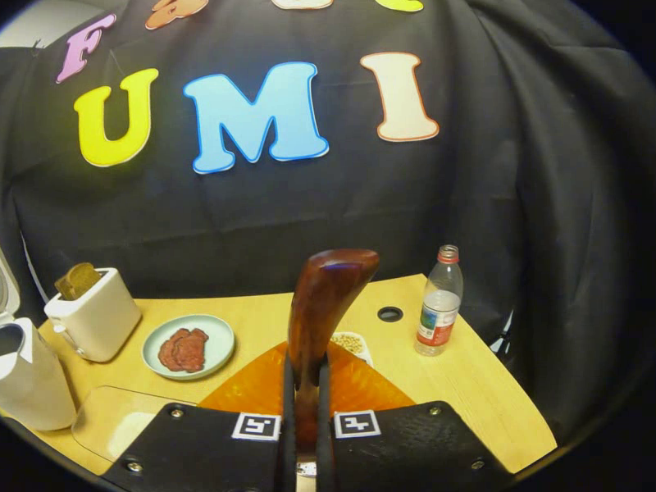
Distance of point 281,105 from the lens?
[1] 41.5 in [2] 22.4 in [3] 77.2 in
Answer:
2
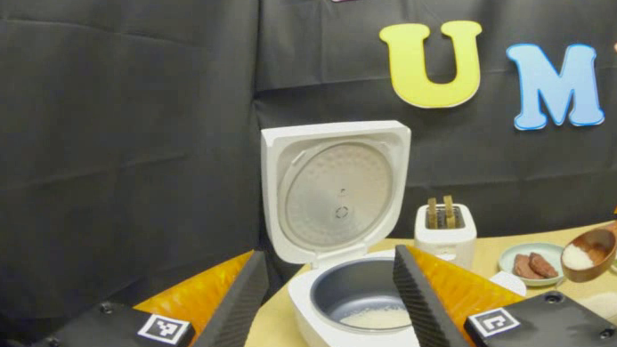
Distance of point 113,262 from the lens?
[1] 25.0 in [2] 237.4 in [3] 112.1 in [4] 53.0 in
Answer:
1
